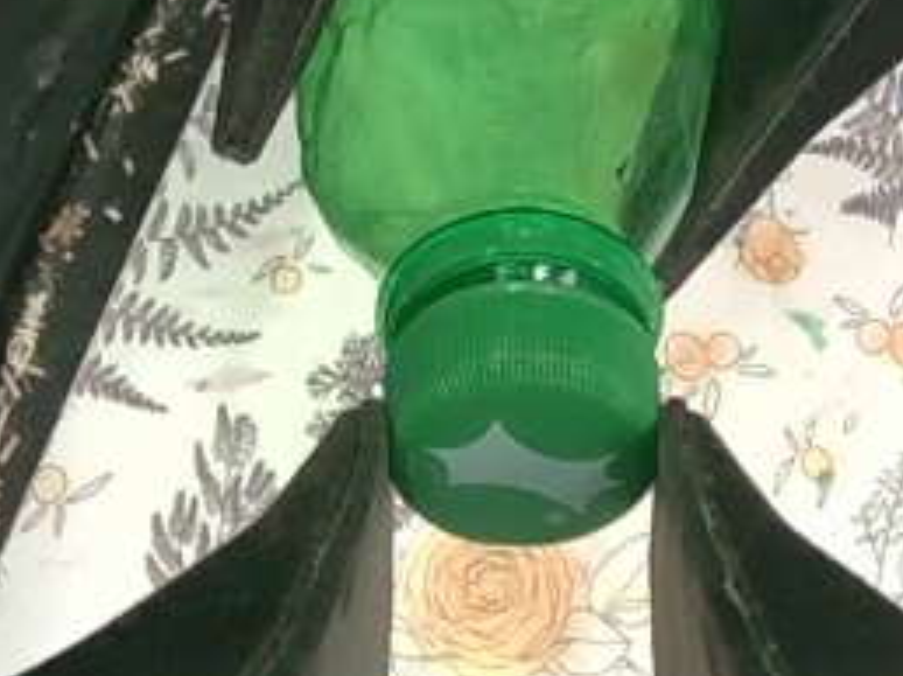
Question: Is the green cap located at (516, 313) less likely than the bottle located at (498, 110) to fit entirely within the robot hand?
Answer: no

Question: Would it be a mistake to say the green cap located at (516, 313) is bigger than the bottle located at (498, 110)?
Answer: yes

